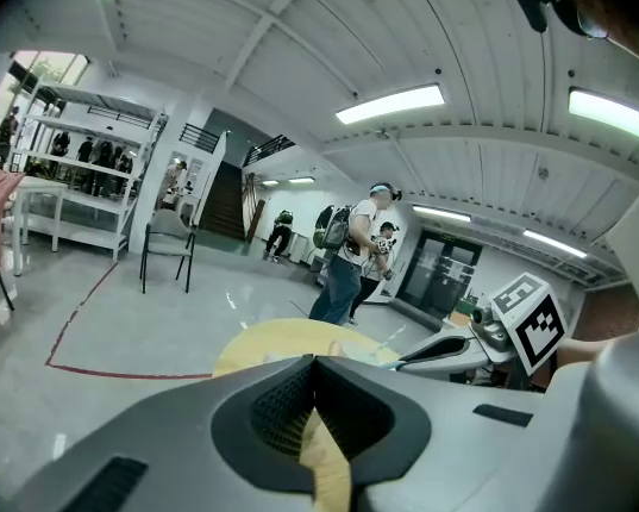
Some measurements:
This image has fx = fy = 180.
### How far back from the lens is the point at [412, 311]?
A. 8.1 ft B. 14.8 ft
B

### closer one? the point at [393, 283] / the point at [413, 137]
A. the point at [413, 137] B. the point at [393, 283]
A

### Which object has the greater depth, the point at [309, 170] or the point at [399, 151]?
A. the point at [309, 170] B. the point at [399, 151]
A

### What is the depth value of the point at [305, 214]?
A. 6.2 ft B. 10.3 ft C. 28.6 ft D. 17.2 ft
D

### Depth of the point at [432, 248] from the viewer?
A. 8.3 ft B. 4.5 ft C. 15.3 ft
C

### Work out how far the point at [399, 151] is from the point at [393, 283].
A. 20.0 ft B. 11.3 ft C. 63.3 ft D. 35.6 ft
B

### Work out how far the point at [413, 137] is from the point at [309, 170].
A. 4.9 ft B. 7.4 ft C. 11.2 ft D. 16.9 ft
C

